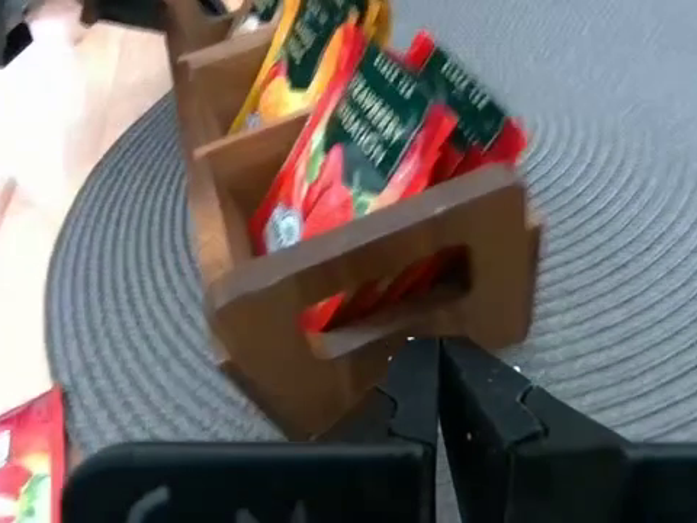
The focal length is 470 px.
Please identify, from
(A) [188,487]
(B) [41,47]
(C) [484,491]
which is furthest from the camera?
(B) [41,47]

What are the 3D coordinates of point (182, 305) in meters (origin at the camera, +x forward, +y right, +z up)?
(0.187, -0.063, -0.017)

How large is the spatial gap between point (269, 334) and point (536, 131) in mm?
156

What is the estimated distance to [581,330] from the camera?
138 mm

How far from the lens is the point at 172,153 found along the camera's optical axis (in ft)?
0.855

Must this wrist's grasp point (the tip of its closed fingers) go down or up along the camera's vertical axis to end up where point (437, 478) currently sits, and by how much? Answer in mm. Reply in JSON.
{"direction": "down", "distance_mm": 38}

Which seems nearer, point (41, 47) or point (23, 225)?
point (23, 225)

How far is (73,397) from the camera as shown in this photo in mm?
171

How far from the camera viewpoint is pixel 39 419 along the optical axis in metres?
0.167

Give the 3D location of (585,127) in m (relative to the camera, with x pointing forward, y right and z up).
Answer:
(0.195, 0.103, 0.058)

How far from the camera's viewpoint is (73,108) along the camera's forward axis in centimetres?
32.6

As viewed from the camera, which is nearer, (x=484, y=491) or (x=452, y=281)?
(x=484, y=491)

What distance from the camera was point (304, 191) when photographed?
0.443 feet

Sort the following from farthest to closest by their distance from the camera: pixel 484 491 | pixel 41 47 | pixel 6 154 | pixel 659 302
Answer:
1. pixel 41 47
2. pixel 6 154
3. pixel 659 302
4. pixel 484 491

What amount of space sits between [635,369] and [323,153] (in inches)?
4.24

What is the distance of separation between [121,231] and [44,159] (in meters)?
0.106

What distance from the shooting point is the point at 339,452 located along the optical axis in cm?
3.6

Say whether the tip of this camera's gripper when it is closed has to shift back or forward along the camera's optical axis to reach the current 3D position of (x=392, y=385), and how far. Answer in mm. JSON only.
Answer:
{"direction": "back", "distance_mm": 32}

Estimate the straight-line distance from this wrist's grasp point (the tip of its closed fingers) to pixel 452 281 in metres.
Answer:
0.018

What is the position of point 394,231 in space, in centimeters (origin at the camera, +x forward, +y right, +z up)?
(9.8, 1.0, 0.6)

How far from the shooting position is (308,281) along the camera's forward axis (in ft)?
0.328

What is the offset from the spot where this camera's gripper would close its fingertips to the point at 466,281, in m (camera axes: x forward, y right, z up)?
(0.007, 0.009, 0.014)

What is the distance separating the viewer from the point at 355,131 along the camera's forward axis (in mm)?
128

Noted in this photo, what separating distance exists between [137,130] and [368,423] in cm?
27.3

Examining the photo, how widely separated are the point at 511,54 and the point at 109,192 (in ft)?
0.727

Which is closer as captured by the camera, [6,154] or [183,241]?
[183,241]

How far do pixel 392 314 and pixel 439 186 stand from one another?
1.33 inches
